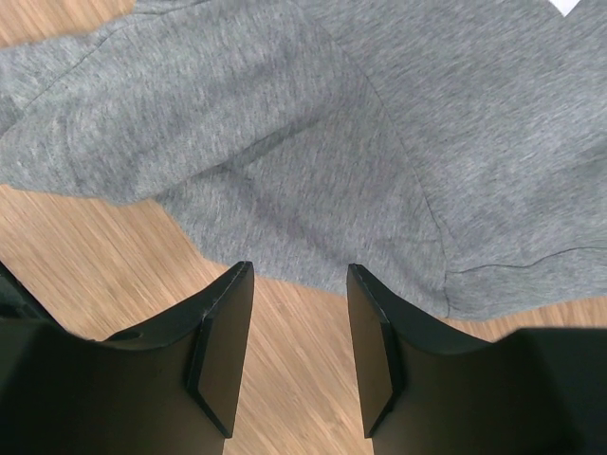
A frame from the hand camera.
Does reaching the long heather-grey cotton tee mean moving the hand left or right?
Right
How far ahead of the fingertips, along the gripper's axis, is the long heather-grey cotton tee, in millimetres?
78 millimeters
